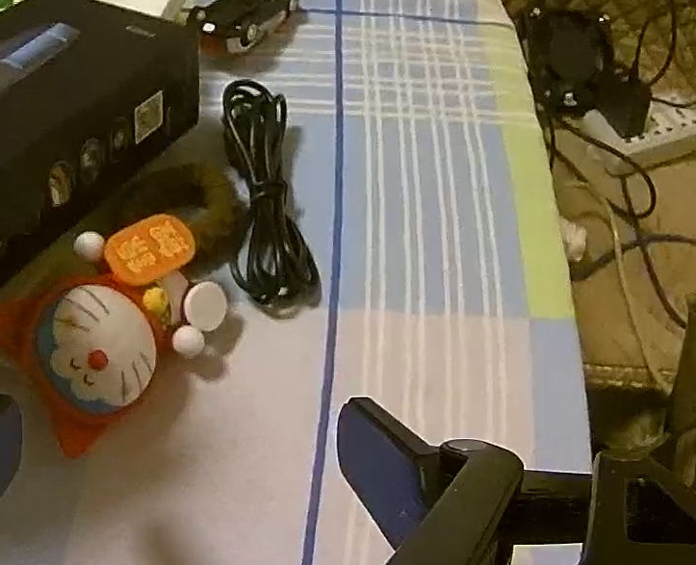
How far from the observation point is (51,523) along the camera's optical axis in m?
0.21

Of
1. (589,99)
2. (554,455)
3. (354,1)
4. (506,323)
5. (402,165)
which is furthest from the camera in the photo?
(589,99)

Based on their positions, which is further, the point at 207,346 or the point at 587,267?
the point at 587,267

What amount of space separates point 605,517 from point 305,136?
0.804ft

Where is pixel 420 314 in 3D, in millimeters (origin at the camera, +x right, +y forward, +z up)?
(26, 260, -11)

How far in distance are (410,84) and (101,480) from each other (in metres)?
0.22

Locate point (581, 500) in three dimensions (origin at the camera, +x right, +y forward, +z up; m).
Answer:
(0.032, 0.090, -0.029)

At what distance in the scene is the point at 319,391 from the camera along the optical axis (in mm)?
241

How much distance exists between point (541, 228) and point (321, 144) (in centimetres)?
9.8

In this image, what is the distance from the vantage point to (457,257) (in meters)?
0.27

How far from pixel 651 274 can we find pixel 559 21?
29.1cm

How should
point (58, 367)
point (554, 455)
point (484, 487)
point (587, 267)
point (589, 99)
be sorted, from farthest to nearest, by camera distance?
point (589, 99)
point (587, 267)
point (554, 455)
point (58, 367)
point (484, 487)

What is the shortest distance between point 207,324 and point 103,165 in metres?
0.06

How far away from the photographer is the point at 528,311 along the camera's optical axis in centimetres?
26.3

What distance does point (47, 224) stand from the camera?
20.8 centimetres

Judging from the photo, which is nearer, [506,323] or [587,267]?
[506,323]

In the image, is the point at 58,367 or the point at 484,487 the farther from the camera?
the point at 58,367

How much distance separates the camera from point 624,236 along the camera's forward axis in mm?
681

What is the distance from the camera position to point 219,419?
23.2 centimetres

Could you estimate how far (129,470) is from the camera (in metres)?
0.22

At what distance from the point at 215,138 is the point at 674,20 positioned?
664mm

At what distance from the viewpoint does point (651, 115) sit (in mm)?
738

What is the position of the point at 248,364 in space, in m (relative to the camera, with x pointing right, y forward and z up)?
(-0.033, 0.244, -0.028)
